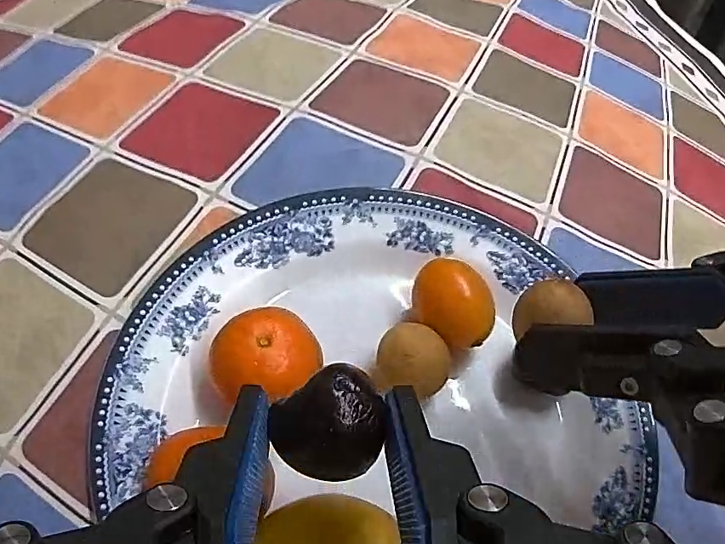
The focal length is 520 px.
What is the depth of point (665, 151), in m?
0.306
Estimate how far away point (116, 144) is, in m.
0.268
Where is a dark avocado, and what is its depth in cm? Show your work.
Position in the image: (329, 428)
Edges: (285, 462), (378, 395)
Size in the image = √((378 − 285)² + (462 − 395)²) = 115 px
Physical size ≈ 2.6 cm
Distance from the camera = focal length × physical size ÷ size in the image = 520 × 2.6 ÷ 115 = 11.8 cm
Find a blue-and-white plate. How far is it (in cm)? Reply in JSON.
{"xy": [339, 255], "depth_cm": 22.5}
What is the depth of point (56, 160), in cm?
25.9
